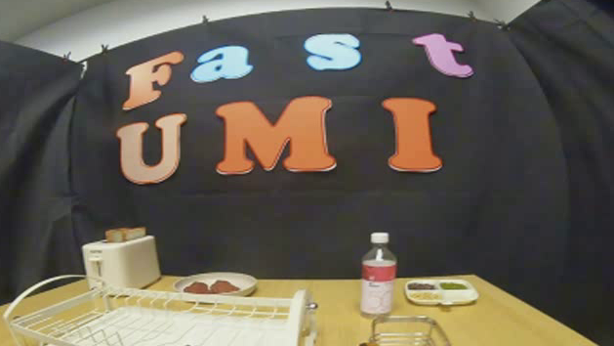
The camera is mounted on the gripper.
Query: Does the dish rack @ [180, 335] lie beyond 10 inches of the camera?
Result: Yes
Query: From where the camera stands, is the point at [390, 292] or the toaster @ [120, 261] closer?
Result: The point at [390, 292]
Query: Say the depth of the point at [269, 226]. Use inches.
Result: 33.4 inches
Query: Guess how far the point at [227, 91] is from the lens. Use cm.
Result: 93.6 centimeters
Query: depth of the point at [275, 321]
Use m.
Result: 0.472 meters
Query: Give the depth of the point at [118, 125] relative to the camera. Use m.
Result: 0.979 meters
